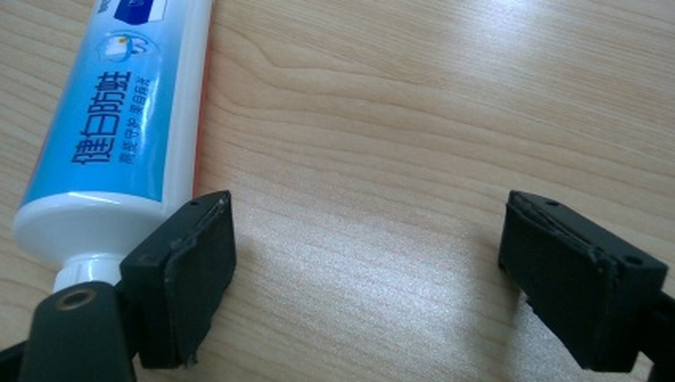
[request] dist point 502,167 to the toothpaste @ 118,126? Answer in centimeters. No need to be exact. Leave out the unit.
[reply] 12
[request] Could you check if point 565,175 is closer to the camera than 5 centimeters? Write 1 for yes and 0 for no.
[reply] 0
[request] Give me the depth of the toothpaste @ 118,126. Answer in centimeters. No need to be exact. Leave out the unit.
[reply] 8
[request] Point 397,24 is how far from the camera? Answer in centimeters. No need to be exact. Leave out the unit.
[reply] 16
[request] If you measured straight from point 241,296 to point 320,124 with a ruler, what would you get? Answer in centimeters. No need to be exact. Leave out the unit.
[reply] 7
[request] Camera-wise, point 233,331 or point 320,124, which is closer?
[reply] point 233,331
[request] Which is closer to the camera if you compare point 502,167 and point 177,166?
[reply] point 177,166
